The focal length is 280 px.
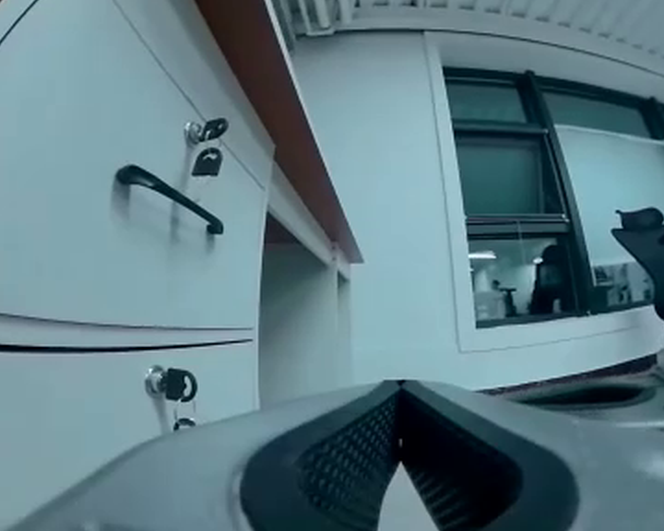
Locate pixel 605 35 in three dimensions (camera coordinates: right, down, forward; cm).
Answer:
(246.8, -223.5, 131.1)

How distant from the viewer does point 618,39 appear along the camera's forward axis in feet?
4.173

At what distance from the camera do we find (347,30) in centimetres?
190.7

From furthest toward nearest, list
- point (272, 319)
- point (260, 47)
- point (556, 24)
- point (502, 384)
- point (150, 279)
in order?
point (556, 24), point (502, 384), point (272, 319), point (260, 47), point (150, 279)

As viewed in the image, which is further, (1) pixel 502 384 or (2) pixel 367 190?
(2) pixel 367 190

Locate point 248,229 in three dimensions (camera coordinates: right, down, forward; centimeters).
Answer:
(-9.9, -4.1, 33.0)

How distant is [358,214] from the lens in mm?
1543

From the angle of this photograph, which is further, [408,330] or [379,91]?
[379,91]

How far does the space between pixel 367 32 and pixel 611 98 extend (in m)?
2.590

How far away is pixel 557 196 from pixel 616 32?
1.996 meters

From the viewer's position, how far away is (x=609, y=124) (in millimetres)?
1632

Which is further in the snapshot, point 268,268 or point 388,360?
point 388,360

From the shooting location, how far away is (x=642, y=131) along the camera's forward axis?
154.6 centimetres

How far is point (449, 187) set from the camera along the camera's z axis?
1477 millimetres

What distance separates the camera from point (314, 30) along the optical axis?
1733mm

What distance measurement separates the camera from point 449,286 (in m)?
1.375

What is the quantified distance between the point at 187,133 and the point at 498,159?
7.293ft

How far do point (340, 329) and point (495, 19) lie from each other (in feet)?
8.934

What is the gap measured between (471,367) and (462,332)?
0.192 metres

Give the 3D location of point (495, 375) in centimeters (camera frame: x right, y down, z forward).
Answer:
(81.6, 59.3, 123.6)

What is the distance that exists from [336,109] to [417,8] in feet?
4.179

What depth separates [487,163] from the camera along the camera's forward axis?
180.6 cm

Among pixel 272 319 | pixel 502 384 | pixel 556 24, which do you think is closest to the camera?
pixel 272 319
